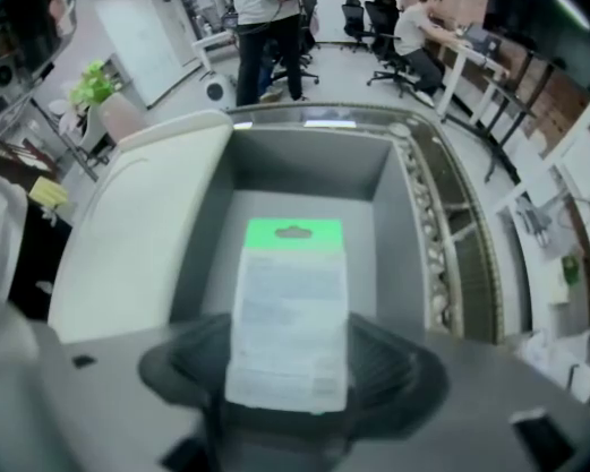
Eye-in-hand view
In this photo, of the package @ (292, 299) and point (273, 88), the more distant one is point (273, 88).
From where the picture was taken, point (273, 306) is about 8.2cm away.
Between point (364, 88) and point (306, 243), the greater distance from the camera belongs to point (364, 88).
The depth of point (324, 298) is 8.4cm.
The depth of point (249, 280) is 8.7cm.
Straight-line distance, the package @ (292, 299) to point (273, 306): 1.0cm.
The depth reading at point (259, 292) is 8.4cm.
